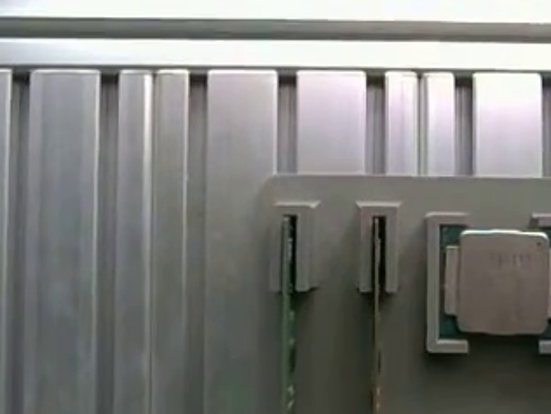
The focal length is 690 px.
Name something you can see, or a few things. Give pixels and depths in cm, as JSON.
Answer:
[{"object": "silver processor chip", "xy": [503, 283], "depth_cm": 27.5}]

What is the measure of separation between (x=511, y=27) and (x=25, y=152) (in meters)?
0.229

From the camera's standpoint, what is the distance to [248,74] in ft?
1.036

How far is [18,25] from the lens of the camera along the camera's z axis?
331 mm

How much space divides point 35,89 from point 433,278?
0.641 feet

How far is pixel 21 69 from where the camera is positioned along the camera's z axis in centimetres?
32.9

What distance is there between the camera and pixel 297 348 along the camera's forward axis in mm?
299

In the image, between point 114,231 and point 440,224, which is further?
point 114,231

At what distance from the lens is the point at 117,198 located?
0.321 metres

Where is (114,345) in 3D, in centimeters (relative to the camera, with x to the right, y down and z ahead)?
(-7.0, 6.1, 31.7)

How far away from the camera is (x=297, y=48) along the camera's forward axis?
12.37 inches

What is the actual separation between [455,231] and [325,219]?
0.187ft

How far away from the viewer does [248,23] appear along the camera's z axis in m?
0.319

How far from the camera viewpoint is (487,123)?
0.301 meters

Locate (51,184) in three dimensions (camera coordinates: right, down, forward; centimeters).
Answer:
(-9.8, -1.0, 32.3)

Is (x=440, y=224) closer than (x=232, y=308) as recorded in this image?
Yes

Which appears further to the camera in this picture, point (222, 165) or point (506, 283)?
point (222, 165)

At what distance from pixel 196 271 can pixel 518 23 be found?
0.184m
